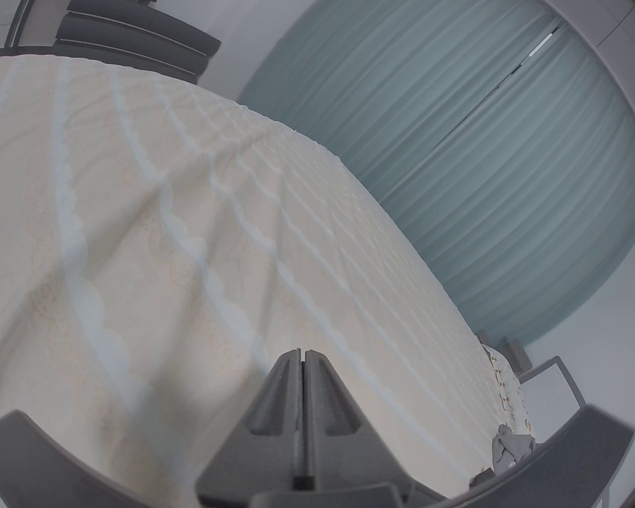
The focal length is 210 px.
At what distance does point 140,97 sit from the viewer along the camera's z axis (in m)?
0.17

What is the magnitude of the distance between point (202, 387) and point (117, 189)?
0.484ft

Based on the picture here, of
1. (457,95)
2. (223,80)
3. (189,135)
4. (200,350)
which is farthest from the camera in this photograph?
(223,80)

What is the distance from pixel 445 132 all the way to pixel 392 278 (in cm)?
124.3

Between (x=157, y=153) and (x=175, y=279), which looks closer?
(x=175, y=279)

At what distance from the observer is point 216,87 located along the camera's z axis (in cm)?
140.4

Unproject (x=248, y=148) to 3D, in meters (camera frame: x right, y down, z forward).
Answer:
(-0.114, -0.177, 0.310)

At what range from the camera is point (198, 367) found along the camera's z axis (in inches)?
3.61

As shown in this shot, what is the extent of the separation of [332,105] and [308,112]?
20.2 cm

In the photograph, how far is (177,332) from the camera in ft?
0.30

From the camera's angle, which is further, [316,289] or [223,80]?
[223,80]

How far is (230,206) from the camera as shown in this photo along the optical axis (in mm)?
190

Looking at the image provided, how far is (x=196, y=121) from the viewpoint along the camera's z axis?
0.811 feet

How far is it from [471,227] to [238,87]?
227.4 centimetres

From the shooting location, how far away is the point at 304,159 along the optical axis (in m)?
0.52

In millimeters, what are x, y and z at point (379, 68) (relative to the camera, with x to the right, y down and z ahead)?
(456, -1285, 1102)

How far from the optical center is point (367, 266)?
0.36m

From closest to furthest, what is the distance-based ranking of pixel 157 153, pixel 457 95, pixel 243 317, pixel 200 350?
pixel 200 350 → pixel 243 317 → pixel 157 153 → pixel 457 95

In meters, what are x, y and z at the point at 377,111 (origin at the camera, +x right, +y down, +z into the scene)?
(0.424, -0.969, 1.215)

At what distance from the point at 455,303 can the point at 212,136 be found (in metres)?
1.72

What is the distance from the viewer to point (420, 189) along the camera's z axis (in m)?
1.26

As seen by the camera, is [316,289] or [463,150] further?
[463,150]

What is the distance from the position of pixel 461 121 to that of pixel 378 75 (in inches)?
25.17
